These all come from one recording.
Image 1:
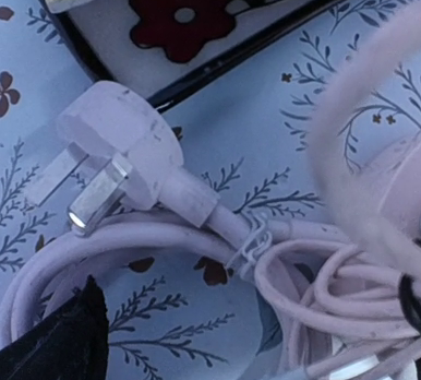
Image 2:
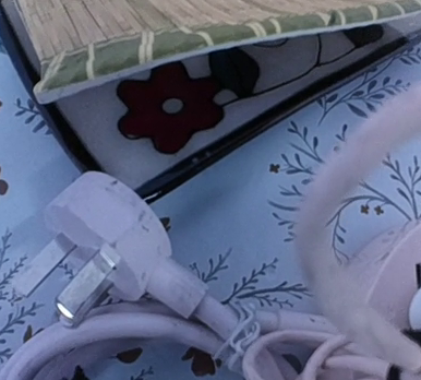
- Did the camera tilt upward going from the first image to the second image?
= yes
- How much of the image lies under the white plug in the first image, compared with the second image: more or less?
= more
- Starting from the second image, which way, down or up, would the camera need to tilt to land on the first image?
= down
